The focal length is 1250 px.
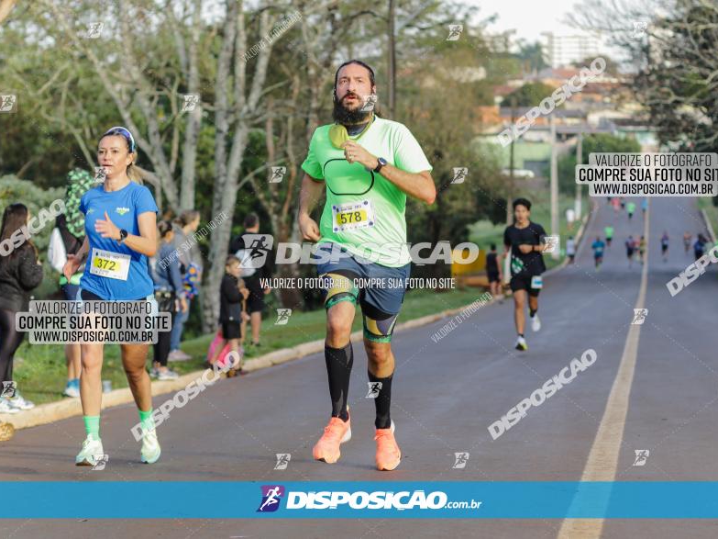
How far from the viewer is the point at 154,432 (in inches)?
311

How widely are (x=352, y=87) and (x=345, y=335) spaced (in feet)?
4.73

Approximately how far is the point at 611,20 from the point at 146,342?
35309 mm

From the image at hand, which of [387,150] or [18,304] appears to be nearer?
[387,150]

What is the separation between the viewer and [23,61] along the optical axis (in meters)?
36.8

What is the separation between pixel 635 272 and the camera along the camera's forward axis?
5928 centimetres

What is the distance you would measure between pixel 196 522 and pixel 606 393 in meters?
6.16

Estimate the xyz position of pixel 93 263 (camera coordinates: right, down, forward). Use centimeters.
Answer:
(-164, -4, 770)

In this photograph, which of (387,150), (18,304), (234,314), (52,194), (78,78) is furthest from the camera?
(78,78)

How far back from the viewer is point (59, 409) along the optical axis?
1073 centimetres

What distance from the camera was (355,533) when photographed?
18.8 ft

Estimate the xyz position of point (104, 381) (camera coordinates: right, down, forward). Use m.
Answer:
(-2.51, 1.10, 12.29)

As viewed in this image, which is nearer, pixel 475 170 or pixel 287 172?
pixel 287 172

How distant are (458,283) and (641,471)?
39.6 metres

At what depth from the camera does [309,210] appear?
7729 mm

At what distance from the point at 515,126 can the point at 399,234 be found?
2086 centimetres

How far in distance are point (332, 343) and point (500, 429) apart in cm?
210

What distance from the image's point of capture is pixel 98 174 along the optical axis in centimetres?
1128

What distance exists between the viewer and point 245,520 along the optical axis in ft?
19.8

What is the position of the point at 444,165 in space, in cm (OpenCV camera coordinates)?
(317, -385, 4632)

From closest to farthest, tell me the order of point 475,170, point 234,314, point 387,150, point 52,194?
point 387,150
point 234,314
point 52,194
point 475,170

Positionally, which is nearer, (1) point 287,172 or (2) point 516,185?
(1) point 287,172

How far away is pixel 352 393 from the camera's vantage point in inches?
469
